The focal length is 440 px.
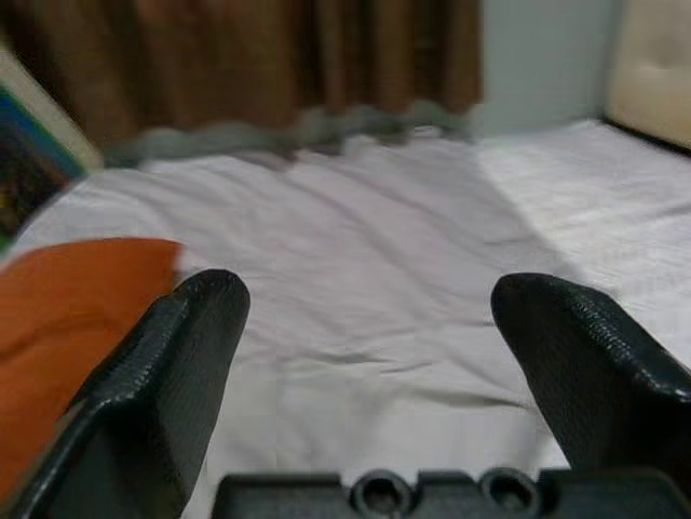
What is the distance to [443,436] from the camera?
354 mm

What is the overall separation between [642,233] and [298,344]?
542mm

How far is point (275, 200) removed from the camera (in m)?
0.846

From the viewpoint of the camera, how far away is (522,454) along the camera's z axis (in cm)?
33.9

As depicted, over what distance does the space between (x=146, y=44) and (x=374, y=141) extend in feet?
1.719

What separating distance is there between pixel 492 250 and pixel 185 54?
2.438 ft

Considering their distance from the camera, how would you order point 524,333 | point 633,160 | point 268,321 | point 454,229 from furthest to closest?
point 633,160, point 454,229, point 268,321, point 524,333

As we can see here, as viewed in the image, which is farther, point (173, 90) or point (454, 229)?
point (173, 90)

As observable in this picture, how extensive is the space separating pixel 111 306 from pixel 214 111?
2.143ft

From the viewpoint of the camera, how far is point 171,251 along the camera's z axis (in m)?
0.611

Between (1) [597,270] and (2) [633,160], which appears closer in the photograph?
(1) [597,270]

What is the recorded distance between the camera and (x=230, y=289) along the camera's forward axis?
0.313 feet

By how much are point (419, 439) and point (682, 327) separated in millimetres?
354

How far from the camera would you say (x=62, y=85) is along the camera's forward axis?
2.978 ft

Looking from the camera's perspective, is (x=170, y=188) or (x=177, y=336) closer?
(x=177, y=336)

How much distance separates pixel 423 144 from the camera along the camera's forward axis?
3.269 ft

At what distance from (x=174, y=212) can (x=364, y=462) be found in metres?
0.643

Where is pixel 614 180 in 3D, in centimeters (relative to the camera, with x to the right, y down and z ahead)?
(50.6, -13.9, 81.3)

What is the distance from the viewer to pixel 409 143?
3.311 ft

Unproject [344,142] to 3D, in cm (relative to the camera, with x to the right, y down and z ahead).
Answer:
(0.2, -26.7, 104.3)

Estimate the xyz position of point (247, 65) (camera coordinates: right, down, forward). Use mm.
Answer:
(-190, -373, 865)

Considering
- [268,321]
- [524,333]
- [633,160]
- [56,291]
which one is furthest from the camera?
[633,160]

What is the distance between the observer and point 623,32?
96.6 cm
